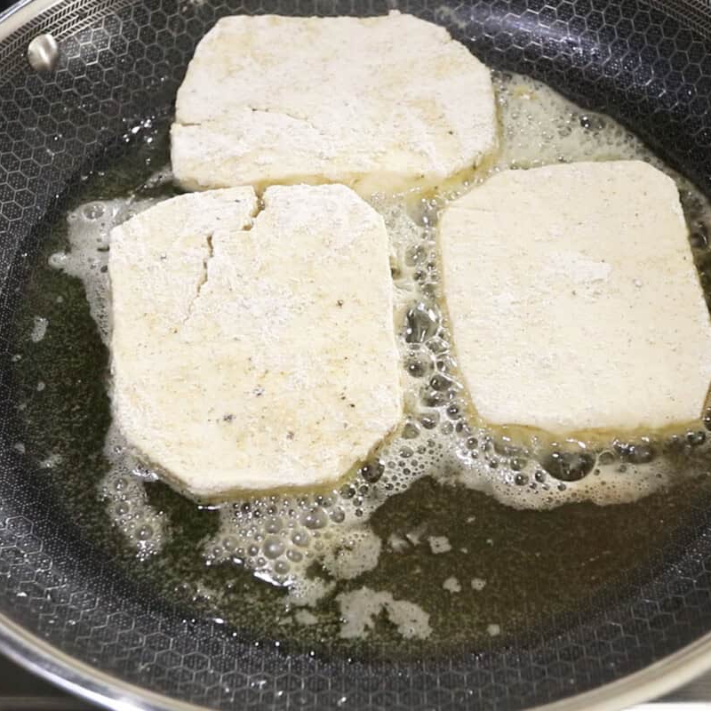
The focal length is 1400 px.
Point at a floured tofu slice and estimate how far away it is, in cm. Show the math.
Pixel: (331, 103)
Opposite edges: (178, 107), (494, 100)
Span in pixels = √((494 - 178)² + (107 - 100)²) = 316 px
Actual span ≈ 10.0 cm
Depth = focal length × actual span / span in pixels = 1400 × 10.0 / 316 = 44.3 cm
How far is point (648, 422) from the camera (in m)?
0.391
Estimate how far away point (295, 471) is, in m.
0.382
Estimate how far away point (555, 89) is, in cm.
45.8
